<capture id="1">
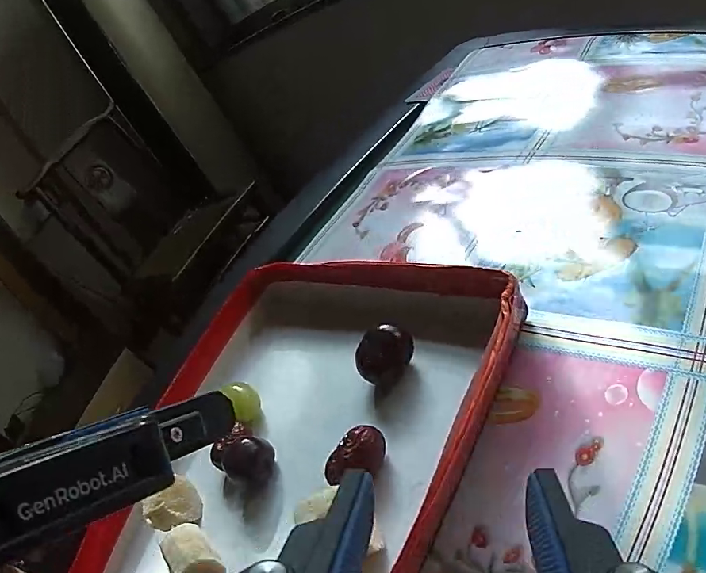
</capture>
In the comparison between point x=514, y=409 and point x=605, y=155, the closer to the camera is point x=514, y=409.
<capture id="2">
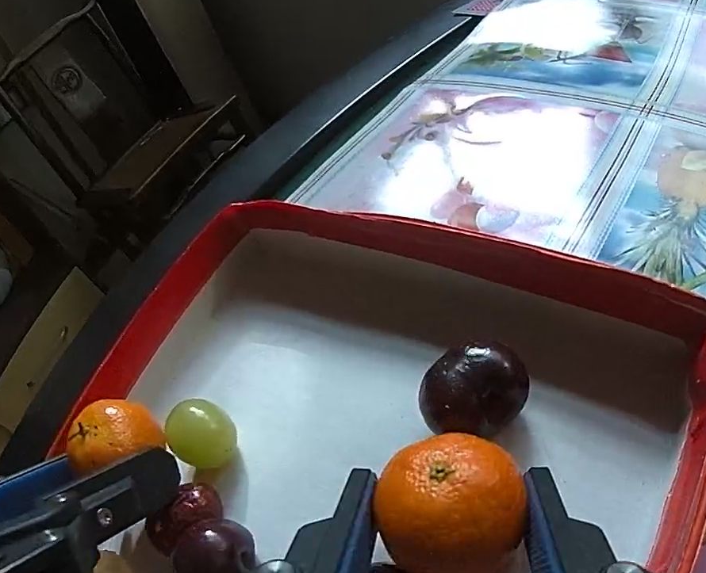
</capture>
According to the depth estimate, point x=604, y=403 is 12.5 cm from the camera.
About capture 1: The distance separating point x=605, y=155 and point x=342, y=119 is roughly 148.8 cm.
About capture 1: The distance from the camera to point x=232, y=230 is 144.9 cm.
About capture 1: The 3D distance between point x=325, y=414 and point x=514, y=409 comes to 10.2 cm.
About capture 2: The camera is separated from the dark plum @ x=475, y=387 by 12.2 cm.
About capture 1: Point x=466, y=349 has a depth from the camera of 23.4 cm.
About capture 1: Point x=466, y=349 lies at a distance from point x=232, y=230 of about 130.3 cm.
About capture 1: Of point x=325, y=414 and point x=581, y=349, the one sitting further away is point x=325, y=414.
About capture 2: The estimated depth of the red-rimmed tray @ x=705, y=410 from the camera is 9.2 cm.
